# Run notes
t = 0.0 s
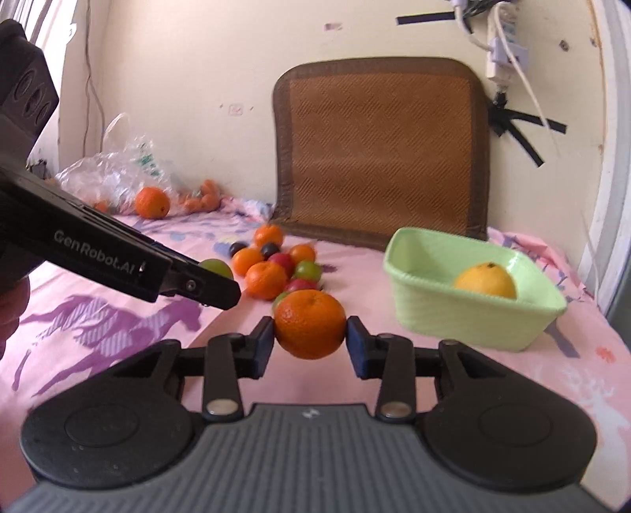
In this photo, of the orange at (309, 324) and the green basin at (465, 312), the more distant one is the green basin.
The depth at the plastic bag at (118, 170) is 52.8 cm.
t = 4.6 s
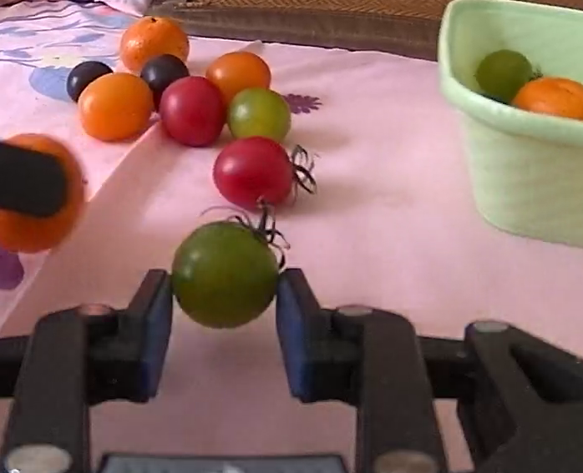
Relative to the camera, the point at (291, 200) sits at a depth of 23.6 cm.
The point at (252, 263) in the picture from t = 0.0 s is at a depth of 29.9 cm.
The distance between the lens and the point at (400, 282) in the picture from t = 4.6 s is 19.9 cm.
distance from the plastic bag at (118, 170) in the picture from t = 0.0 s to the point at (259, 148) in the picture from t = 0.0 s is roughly 31.9 cm
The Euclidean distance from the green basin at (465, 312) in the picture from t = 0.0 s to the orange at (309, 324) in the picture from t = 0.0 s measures 14.0 cm.
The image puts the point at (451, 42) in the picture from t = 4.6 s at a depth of 25.7 cm.
